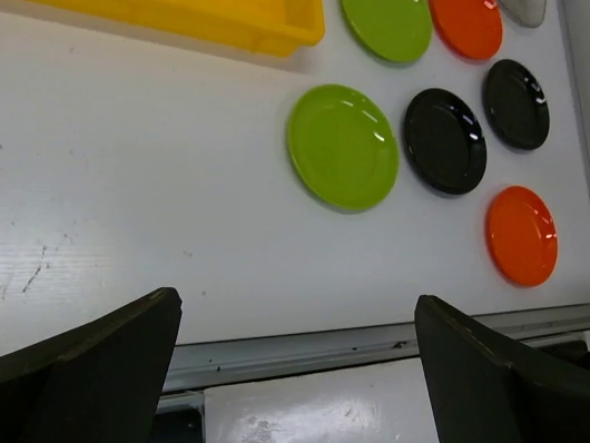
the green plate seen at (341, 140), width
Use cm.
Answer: I'd say 14.9cm.
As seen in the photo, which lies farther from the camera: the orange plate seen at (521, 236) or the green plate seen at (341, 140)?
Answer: The orange plate is farther.
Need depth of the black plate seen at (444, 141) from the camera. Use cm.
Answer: 60.3cm or so.
